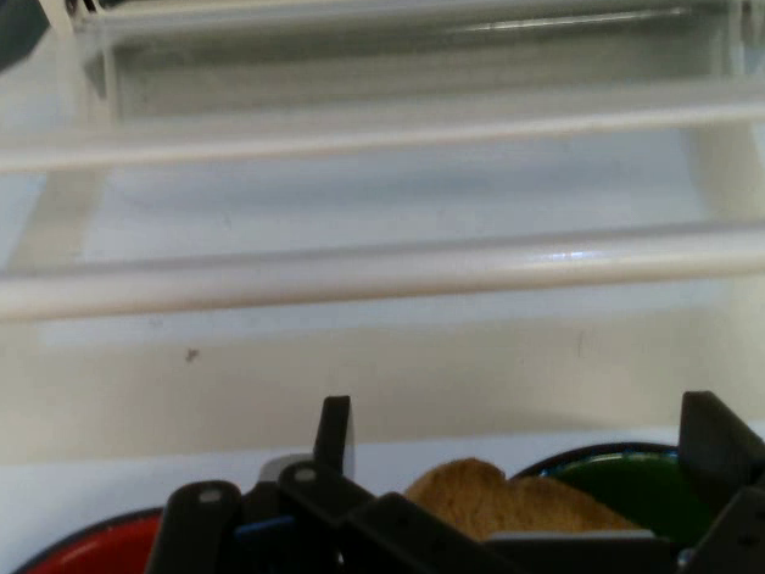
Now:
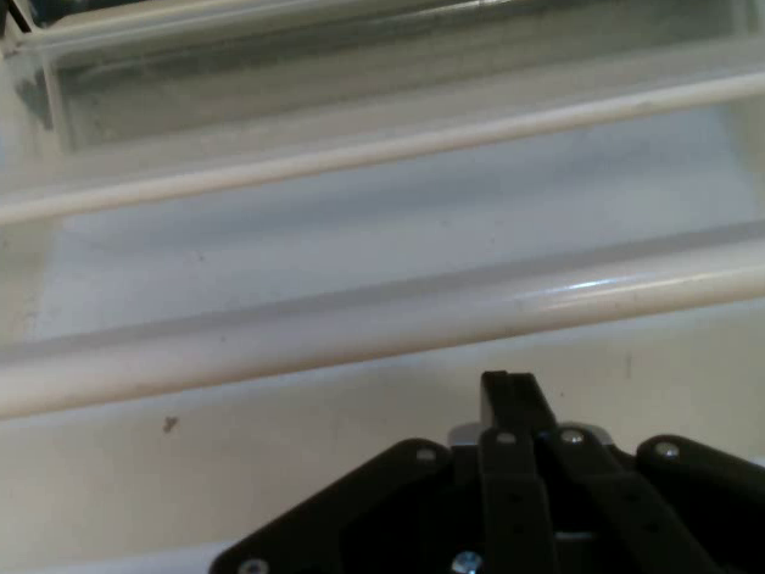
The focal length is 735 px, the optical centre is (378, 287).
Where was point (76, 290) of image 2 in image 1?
[116, 240]
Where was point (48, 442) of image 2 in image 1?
[86, 363]
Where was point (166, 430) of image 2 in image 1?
[187, 360]
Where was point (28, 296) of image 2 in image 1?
[74, 241]
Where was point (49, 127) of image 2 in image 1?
[103, 97]
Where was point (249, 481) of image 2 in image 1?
[256, 408]
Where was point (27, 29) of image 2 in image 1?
[93, 9]
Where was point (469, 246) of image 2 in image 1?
[458, 235]
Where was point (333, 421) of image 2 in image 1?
[330, 366]
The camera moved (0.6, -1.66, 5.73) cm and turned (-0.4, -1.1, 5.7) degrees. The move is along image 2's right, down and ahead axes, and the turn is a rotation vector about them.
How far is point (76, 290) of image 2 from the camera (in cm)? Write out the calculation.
Match in image 1: (116, 240)
Lens distortion: small
With the camera's turn undone = (116, 240) rotated by (0.4, 1.1, -5.7) degrees = (128, 261)
Disparity in x = 128 - 76 = 52 px
Pixels from centre = 128 - 378 = -250 px
Depth = (focal length * move right - pixels from centre * move ahead) / disparity = (735 * 0.6 - (-250) * 5.73) / 52 = (441 - (-1432.5)) / 52 = 1873.5 / 52 = 36.0 cm
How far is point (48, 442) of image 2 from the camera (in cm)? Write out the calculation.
Match in image 1: (86, 363)
Lens distortion: small
With the camera's turn undone = (86, 363) rotated by (0.4, 1.1, -5.7) degrees = (111, 385)
Disparity in x = 111 - 48 = 63 px
Pixels from centre = 111 - 378 = -267 px
Depth = (focal length * move right - pixels from centre * move ahead) / disparity = (735 * 0.6 - (-267) * 5.73) / 63 = (441 - (-1529.91)) / 63 = 1970.91 / 63 = 31.3 cm
